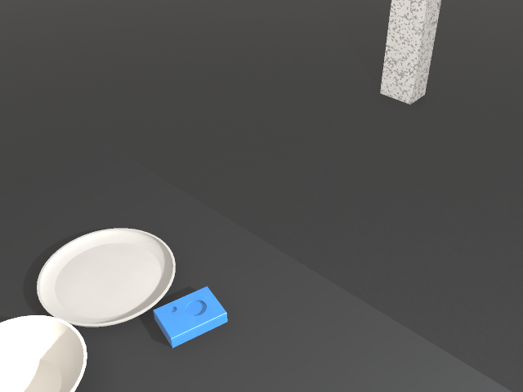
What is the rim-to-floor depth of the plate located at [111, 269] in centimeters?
1
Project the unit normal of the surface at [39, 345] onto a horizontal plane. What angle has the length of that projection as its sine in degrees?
42
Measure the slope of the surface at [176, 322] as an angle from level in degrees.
0
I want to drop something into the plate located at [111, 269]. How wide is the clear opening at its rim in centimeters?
15
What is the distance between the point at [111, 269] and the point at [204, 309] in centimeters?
14
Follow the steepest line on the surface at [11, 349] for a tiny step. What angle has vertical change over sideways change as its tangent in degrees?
43
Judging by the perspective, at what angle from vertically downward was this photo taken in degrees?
52
